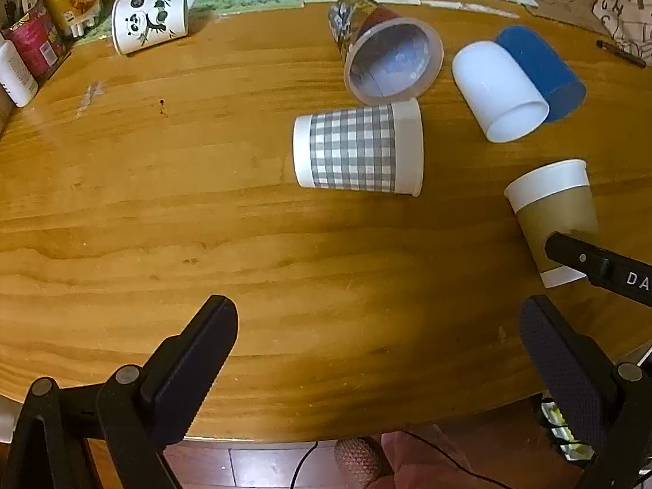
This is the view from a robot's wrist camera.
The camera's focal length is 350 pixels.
Which side of the paper cup located at (369, 148) is the frosted white cup located at (507, 106) on, left or right?
Right.

Suppose a robot labels objects in order along a horizontal pass, and the paper cup located at (369, 148) gets an earlier label than the blue cup located at (555, 80). Did it start at the right or left?
Left.

